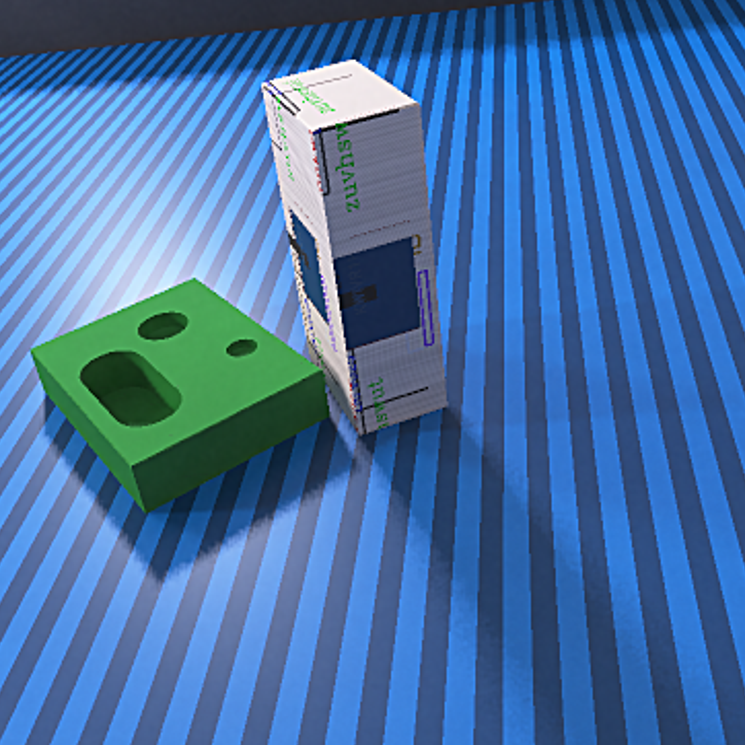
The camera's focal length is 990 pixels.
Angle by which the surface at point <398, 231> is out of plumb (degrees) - 0°
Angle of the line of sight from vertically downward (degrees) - 55°
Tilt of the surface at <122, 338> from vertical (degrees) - 90°
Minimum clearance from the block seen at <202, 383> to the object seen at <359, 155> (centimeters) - 0.6 cm
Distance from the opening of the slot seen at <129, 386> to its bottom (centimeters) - 2.0 cm
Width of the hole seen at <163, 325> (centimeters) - 2.3 cm
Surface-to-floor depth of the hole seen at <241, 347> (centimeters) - 0.4 cm
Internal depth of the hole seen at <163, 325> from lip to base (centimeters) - 0.8 cm
